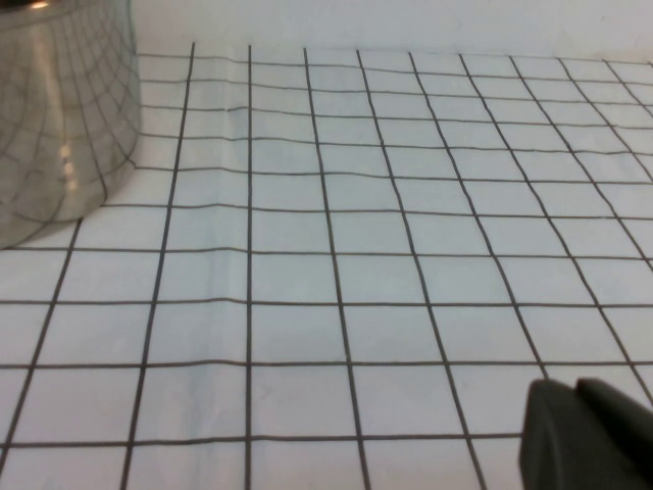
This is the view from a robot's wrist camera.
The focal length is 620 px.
Tell me the distance from the viewpoint to the spot at (80, 44).
From the lens, the spot at (80, 44) is about 11.9 inches away.
Depth of the spot at (551, 445) from the viewer?
The distance between the camera and the spot at (551, 445) comes out to 3.9 inches.
For this photo, is the spot at (87, 402) or the spot at (107, 258) closer to the camera?
The spot at (87, 402) and the spot at (107, 258) differ in depth, and the closer of them is the spot at (87, 402).
Camera-to-spot at (432, 322) range?
The scene depth at the spot at (432, 322) is 12.8 inches.
How much extra distance from the camera does the spot at (456, 38) have compared with the spot at (524, 306)?
The depth offset of the spot at (456, 38) relative to the spot at (524, 306) is 8.7 inches.
If I drew a straight line from the spot at (551, 445) to the spot at (432, 322), how long would it be?
distance from the spot at (551, 445) to the spot at (432, 322) is roughly 8.9 inches
Find the distance between the spot at (107, 258) and the spot at (524, 306).
The estimated distance from the spot at (524, 306) to the spot at (107, 258) is 9.0 inches.
Measure the straight-line distance from the spot at (80, 44) to the spot at (87, 402).
Measured point to point, the spot at (80, 44) and the spot at (87, 402) are 6.7 inches apart.
